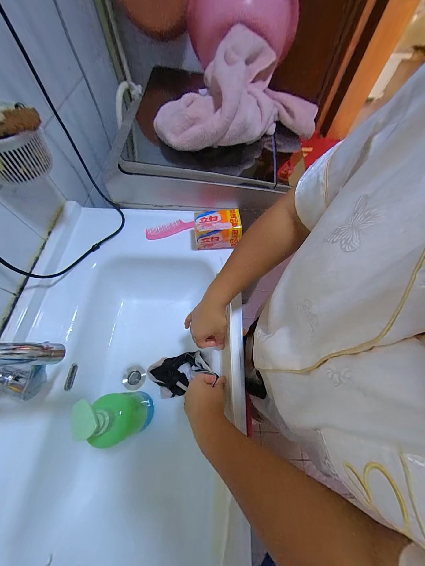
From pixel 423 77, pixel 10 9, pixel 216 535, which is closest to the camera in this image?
pixel 423 77

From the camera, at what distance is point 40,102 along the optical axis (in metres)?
0.445

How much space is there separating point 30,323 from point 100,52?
0.921 meters

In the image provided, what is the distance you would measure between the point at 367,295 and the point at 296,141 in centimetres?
72.3

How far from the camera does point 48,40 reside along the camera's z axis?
0.431m

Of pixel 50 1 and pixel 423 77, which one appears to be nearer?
pixel 423 77

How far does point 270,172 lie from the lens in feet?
2.689

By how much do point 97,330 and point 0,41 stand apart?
60.6cm

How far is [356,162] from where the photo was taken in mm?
202

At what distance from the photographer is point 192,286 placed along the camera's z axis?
58.0 centimetres

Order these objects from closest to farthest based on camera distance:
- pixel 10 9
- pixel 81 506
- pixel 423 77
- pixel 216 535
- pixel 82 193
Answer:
1. pixel 423 77
2. pixel 216 535
3. pixel 81 506
4. pixel 10 9
5. pixel 82 193

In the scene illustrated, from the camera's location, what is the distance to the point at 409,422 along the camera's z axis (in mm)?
126

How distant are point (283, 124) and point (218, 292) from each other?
63.5 cm

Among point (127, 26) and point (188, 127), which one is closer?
point (188, 127)

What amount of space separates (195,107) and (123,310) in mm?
548

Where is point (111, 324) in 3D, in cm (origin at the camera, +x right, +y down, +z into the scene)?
(-27.6, 11.4, 54.0)

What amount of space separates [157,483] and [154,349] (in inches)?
11.00

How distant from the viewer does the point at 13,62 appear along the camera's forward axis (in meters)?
0.394

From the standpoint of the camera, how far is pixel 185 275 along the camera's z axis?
57.1 centimetres

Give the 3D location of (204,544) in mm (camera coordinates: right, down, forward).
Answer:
(-13, 422, 319)

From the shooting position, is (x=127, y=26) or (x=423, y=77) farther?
(x=127, y=26)

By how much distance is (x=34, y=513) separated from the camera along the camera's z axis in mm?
335

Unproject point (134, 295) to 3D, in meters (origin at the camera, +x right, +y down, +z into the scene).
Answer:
(-0.224, 0.036, 0.565)
